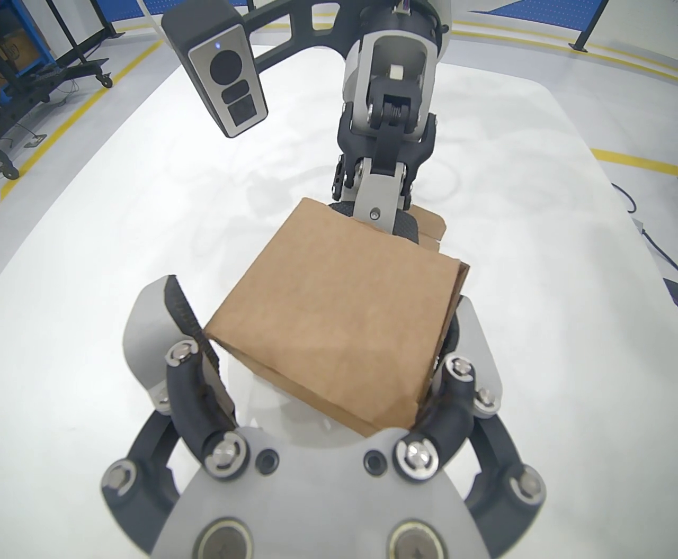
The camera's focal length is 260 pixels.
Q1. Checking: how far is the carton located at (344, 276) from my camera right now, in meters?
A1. Somewhere near 0.105 meters.

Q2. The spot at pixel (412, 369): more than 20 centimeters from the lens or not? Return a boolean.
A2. false

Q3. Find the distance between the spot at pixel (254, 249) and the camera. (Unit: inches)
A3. The spot at pixel (254, 249) sits about 8.2 inches away.

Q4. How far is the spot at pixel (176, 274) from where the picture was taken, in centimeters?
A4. Its depth is about 19.6 centimeters.

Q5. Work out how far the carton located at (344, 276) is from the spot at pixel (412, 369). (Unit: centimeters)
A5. About 4.4 centimeters.

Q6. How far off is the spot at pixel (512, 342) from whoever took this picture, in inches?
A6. That's 6.9 inches.

